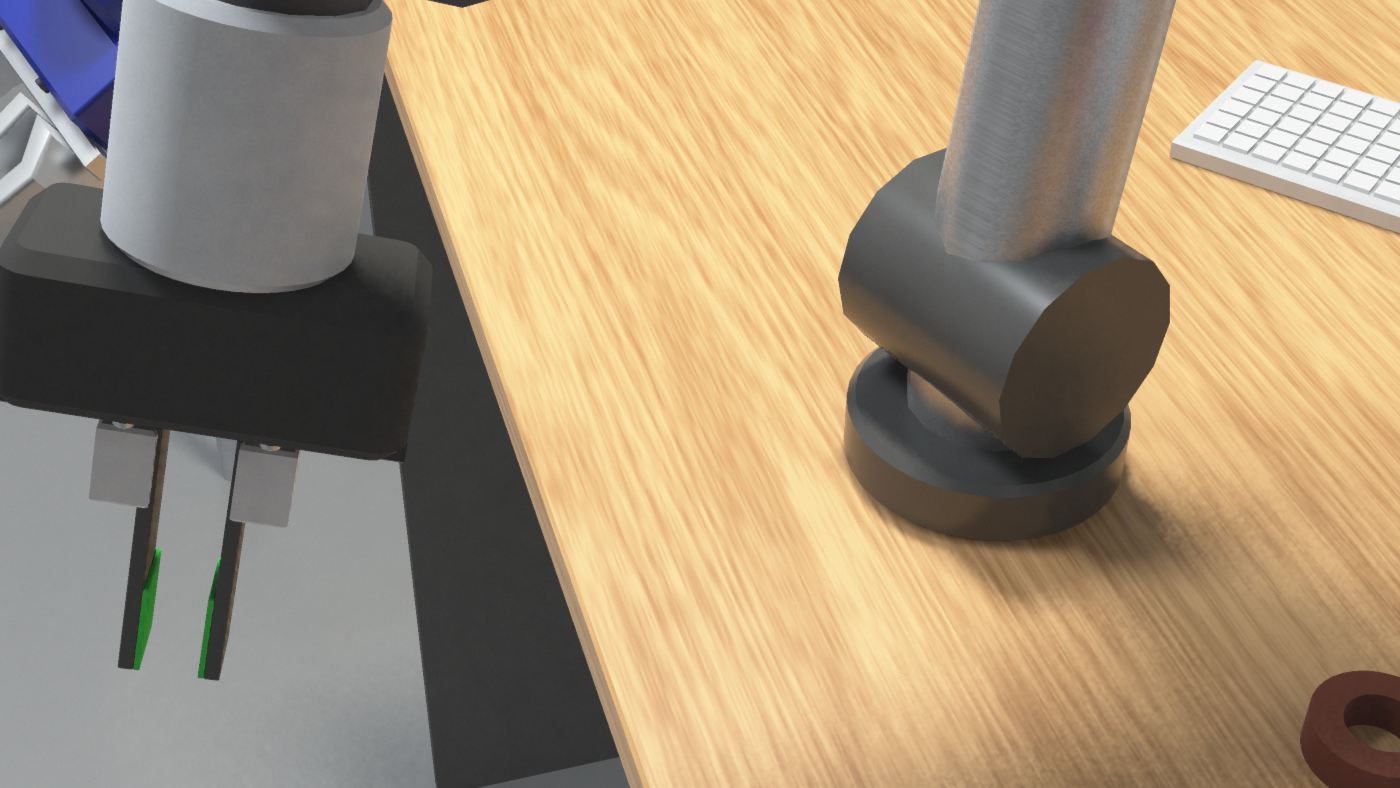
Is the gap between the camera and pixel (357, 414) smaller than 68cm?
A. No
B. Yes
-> B
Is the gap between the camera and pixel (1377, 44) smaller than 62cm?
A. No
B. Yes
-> A
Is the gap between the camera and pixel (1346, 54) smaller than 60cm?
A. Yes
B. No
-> B
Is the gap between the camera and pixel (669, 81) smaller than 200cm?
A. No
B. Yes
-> B
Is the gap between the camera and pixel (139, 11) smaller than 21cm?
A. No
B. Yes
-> A
